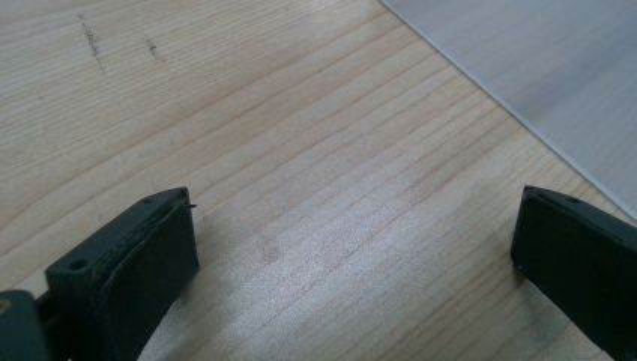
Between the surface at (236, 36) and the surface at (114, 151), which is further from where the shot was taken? My answer is the surface at (236, 36).
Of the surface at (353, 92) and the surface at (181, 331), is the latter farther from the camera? no
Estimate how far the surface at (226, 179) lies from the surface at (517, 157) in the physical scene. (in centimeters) approx 11.1 centimeters
